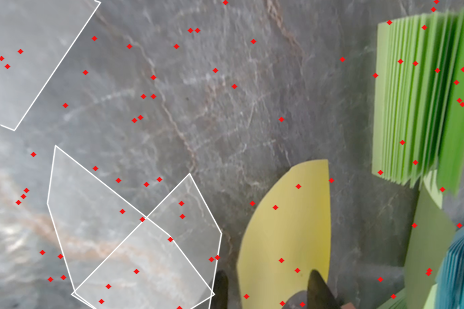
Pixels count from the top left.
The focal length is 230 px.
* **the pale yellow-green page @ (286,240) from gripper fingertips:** 1.0 inches
